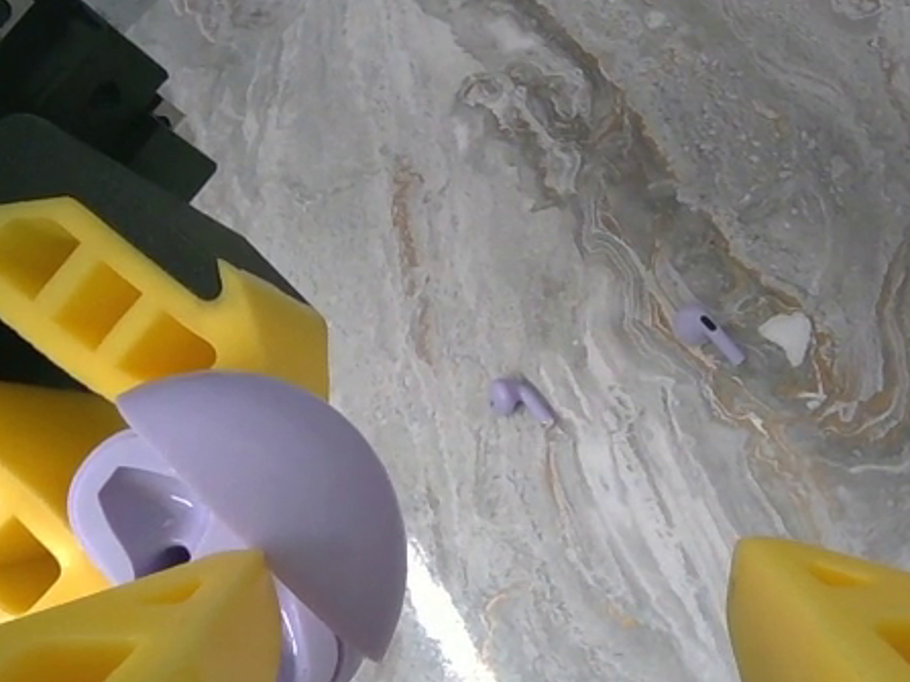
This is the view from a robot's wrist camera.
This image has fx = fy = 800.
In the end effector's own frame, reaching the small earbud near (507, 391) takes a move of 0.3 cm right, 12.4 cm down and 22.1 cm forward.
